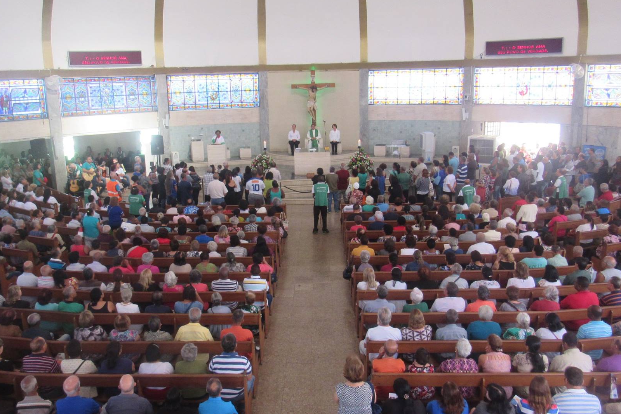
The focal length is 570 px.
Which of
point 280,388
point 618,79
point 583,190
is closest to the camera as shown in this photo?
point 280,388

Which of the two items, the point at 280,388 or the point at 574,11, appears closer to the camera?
the point at 280,388

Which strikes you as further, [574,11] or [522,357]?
[574,11]

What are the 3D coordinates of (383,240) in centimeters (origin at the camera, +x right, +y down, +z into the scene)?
(128, 59, 999)

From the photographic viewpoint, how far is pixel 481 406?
17.0 ft

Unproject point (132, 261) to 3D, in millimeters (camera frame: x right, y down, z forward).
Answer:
(-2932, 899, 9297)

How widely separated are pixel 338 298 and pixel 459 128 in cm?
1282

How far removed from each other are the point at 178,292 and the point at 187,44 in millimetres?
14740

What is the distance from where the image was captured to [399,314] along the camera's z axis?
7008 mm

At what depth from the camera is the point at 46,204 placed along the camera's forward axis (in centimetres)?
1346

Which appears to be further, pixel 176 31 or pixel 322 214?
pixel 176 31

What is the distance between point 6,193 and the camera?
1475 centimetres

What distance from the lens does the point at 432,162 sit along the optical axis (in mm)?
17257

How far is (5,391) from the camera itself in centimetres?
619

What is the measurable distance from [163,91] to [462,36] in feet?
35.6

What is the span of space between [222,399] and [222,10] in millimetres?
17064

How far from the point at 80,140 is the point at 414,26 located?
14.2m

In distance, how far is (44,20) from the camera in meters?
17.9

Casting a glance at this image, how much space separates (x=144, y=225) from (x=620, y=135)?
14.0 metres

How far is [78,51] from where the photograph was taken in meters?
18.8

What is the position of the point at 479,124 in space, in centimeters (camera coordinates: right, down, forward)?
(602, -295, 2046)

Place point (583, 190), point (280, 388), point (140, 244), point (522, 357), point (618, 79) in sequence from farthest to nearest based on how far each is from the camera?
1. point (618, 79)
2. point (583, 190)
3. point (140, 244)
4. point (280, 388)
5. point (522, 357)

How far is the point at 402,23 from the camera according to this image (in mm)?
20111
